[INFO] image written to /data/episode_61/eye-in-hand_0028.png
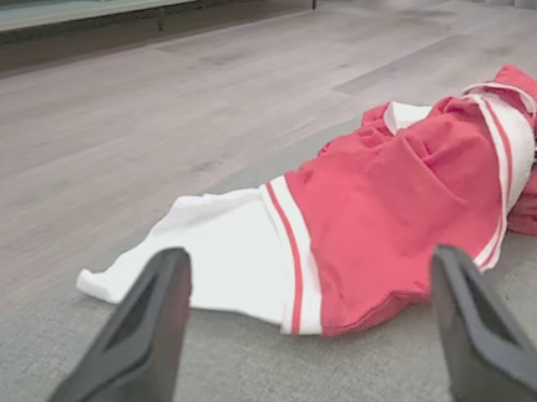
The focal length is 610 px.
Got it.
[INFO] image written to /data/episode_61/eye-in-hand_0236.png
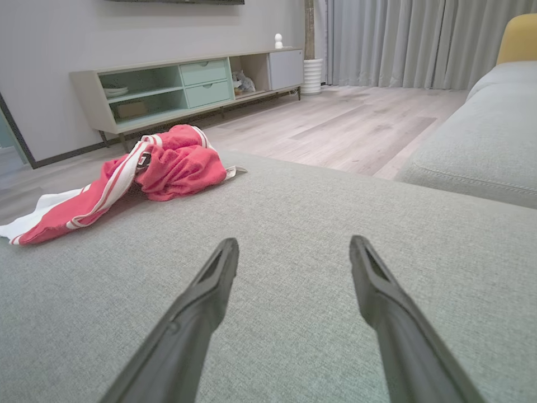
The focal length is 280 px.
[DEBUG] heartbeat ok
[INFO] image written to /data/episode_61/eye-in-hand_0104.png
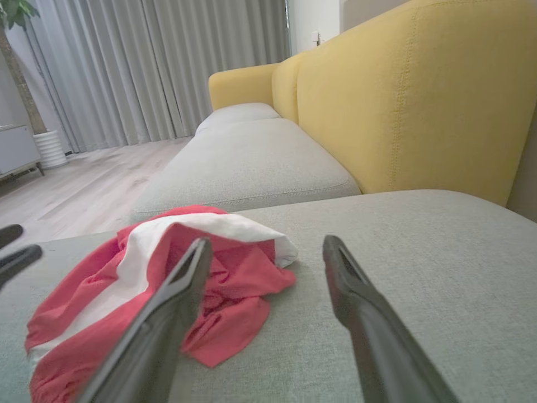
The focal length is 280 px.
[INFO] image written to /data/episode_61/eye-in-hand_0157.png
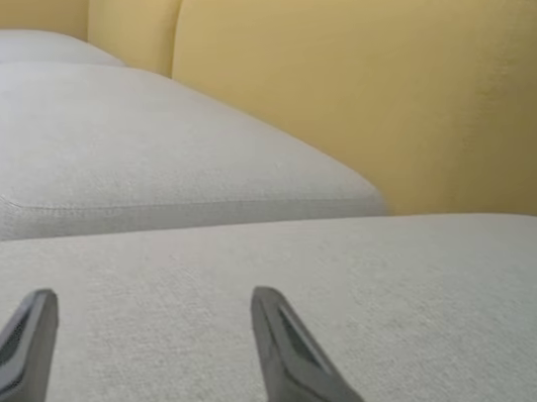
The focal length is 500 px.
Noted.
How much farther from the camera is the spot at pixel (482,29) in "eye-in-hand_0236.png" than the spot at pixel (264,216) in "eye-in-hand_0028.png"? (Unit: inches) 87.6
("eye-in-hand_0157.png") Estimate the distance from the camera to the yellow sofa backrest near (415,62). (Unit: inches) 31.4
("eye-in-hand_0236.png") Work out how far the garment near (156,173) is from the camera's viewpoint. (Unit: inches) 14.4
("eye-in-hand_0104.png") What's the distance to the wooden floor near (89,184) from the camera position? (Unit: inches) 83.3
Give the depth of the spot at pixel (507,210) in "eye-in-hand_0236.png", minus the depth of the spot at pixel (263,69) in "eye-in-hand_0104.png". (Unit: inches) -94.2
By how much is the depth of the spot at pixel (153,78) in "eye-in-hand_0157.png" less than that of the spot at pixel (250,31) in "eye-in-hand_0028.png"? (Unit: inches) 48.0
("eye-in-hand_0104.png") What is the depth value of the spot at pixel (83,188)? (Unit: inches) 79.7
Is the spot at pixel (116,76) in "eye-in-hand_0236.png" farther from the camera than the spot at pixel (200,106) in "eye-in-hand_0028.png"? yes
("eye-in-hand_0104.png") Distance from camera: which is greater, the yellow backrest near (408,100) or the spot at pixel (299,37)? spot at pixel (299,37)
